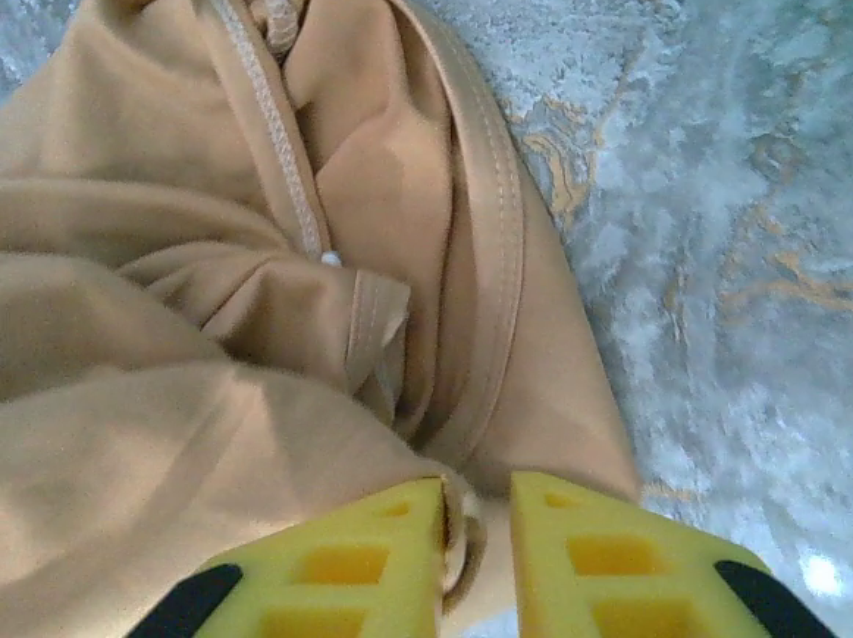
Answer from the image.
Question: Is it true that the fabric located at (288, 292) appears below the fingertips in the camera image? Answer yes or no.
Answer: No.

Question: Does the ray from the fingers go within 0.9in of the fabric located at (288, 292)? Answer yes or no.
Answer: no

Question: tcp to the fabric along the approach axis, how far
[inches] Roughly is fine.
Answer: That'd be 2in.

